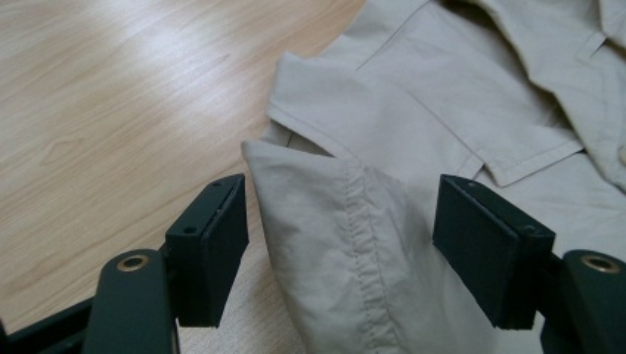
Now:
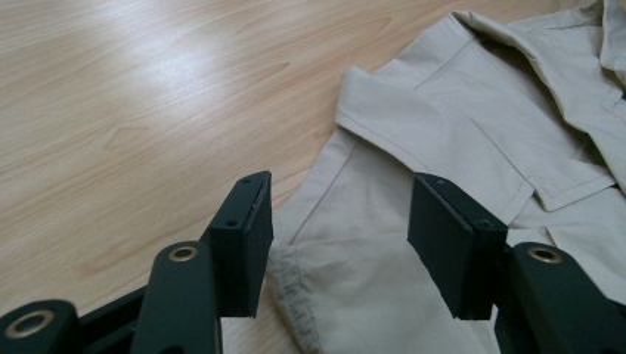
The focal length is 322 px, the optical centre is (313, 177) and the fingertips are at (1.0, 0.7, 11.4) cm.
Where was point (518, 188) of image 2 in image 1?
[464, 162]
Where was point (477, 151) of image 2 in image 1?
[413, 126]
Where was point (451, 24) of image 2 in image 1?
out of view
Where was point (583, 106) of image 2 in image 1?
[553, 61]
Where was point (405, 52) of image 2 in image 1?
[351, 26]
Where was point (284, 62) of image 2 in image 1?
[225, 54]
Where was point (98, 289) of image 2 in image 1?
[21, 307]
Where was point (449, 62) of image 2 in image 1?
[400, 30]
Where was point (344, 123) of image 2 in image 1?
[272, 114]
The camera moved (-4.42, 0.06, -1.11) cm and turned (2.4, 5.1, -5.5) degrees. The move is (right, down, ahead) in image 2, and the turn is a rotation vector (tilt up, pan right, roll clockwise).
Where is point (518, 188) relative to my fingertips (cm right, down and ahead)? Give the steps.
Match in image 1: (464, 162)
Lens distortion: small
With the camera's turn undone = (464, 162) rotated by (-2.4, -5.1, 5.5) degrees = (430, 188)
Parallax in x = 430 - 518 = -88 px
Pixels from centre = 430 - 313 = 117 px
Depth = (focal length · move right - pixels from centre · move ahead) / parallax = (322 · (-4.42) - 117 · (-1.11)) / (-88) = (-1423.24 - (-129.87)) / (-88) = -1293.37 / (-88) = 14.7 cm
Right of the camera = (x - centre x) · depth / focal length = (518 - 313) · 14.7 / 322 = 9.4 cm
Down from the camera = (y - centre y) · depth / focal length = (188 - 177) · 14.7 / 322 = 0.5 cm
From the fingertips = (right, down, depth) - fingertips = (9.4, 0.5, 14.7) - (1.0, 0.7, 11.4) = (8.4, -0.2, 3.3) cm
Between the fingers? no
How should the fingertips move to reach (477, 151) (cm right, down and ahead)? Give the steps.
Match in image 1: (413, 126)
Lens distortion: small
With the camera's turn undone = (413, 126) rotated by (-2.4, -5.1, 5.5) degrees = (386, 149)
Parallax in x = 386 - 477 = -91 px
Pixels from centre = 386 - 313 = 73 px
Depth = (focal length · move right - pixels from centre · move ahead) / parallax = (322 · (-4.42) - 73 · (-1.11)) / (-91) = (-1423.24 - (-81.03)) / (-91) = -1342.21 / (-91) = 14.7 cm
Right of the camera = (x - centre x) · depth / focal length = (477 - 313) · 14.7 / 322 = 7.5 cm
Down from the camera = (y - centre y) · depth / focal length = (151 - 177) · 14.7 / 322 = -1.2 cm
From the fingertips = (right, down, depth) - fingertips = (7.5, -1.2, 14.7) - (1.0, 0.7, 11.4) = (6.5, -1.9, 3.3) cm
Between the fingers? no
